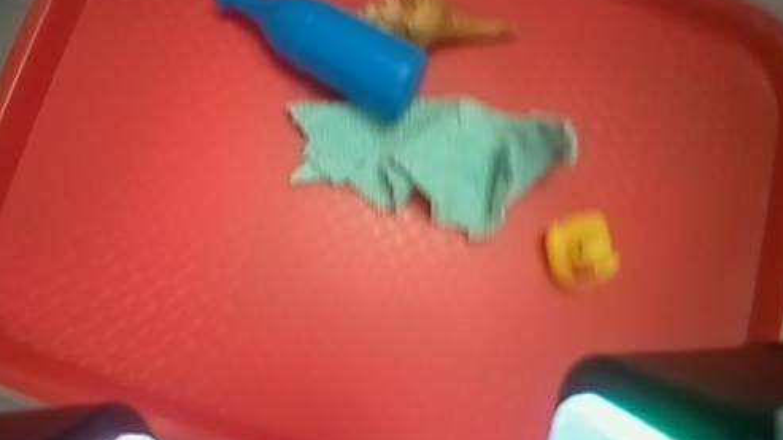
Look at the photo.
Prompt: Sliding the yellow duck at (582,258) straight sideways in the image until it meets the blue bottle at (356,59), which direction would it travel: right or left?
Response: left

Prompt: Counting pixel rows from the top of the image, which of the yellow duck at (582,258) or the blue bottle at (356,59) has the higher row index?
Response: the yellow duck

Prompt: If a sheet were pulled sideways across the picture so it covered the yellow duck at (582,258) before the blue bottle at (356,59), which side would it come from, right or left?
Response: right

